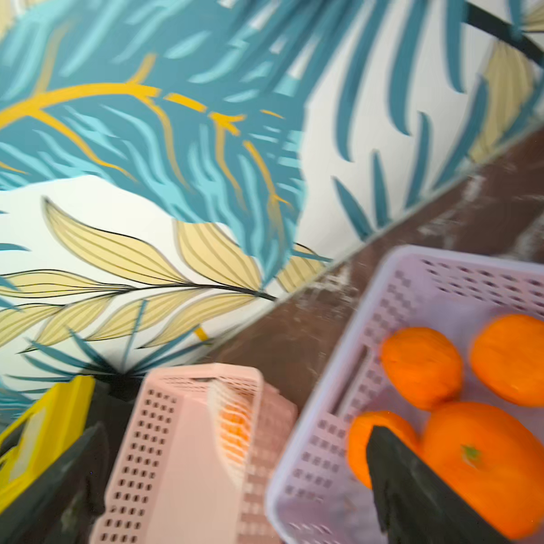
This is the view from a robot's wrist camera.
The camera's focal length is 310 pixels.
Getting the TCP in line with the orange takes 0.16 meters to the right and 0.11 meters down.
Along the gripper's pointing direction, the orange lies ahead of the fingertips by 0.06 meters.
